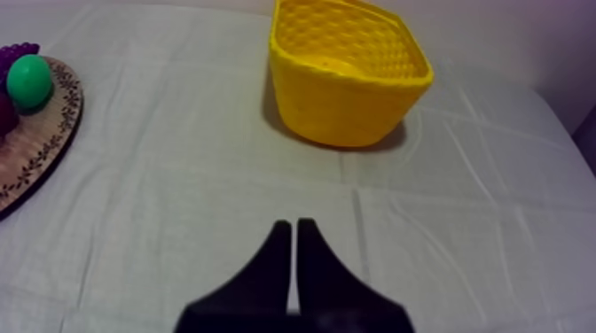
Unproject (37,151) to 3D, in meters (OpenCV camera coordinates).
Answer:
(-0.284, -0.018, 0.280)

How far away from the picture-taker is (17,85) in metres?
0.284

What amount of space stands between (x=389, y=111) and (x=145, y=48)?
358 millimetres

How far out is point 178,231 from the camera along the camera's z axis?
277 mm

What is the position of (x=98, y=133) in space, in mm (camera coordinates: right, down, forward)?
(-229, -38, 325)

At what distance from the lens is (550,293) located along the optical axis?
313 mm

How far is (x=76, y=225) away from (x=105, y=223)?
0.029 meters

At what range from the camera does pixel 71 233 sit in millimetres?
245

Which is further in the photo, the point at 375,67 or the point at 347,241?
the point at 375,67

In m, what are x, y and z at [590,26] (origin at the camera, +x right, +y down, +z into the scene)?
(0.663, -0.333, 0.557)

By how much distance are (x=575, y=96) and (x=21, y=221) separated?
1.109 meters

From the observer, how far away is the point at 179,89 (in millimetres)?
399

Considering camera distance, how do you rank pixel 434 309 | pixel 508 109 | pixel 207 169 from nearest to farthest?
pixel 434 309, pixel 207 169, pixel 508 109

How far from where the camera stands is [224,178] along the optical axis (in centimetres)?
32.6

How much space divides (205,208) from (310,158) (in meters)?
0.127

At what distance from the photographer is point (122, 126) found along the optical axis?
0.339m

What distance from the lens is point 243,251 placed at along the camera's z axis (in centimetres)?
28.1

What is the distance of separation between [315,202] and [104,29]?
1.474 feet

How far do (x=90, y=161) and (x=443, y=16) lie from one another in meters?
0.631

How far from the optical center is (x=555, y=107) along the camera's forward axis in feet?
2.391

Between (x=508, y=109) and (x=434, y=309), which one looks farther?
(x=508, y=109)

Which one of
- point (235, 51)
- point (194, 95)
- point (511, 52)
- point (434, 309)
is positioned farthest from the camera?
point (511, 52)

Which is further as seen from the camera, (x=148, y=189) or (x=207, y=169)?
(x=207, y=169)
